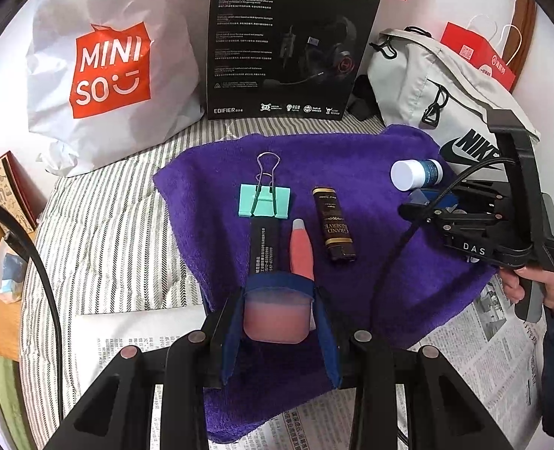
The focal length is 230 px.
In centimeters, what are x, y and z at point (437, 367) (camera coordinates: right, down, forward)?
(5.5, 4.8, 5.3)

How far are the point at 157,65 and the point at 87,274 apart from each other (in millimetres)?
197

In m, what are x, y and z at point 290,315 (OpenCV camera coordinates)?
(0.007, 0.045, 0.107)

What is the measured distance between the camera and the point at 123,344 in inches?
4.72

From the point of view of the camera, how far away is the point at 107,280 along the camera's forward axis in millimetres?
149

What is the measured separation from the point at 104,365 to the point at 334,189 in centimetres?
25.7

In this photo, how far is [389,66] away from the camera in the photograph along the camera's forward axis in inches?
10.76

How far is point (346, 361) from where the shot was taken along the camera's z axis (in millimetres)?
67

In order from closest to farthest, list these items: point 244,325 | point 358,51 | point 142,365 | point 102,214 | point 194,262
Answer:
point 142,365, point 244,325, point 194,262, point 102,214, point 358,51

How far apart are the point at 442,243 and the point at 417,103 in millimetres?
205

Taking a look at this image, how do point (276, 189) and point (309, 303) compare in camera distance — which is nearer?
point (309, 303)

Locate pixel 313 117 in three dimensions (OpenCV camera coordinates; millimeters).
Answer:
(55, -165, 326)

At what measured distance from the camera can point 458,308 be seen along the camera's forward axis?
6.01 inches

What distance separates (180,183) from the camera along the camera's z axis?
17.0 centimetres

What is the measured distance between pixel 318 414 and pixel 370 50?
0.481 metres

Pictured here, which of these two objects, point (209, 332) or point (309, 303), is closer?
point (209, 332)

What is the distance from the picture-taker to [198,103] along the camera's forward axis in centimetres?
26.8

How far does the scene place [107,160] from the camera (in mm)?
214

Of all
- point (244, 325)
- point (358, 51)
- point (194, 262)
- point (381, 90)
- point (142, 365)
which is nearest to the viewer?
point (142, 365)

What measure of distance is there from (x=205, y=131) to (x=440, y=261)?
317mm

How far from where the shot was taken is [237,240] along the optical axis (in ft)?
0.591

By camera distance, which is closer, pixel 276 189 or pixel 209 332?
pixel 209 332

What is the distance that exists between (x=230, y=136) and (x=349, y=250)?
0.201m
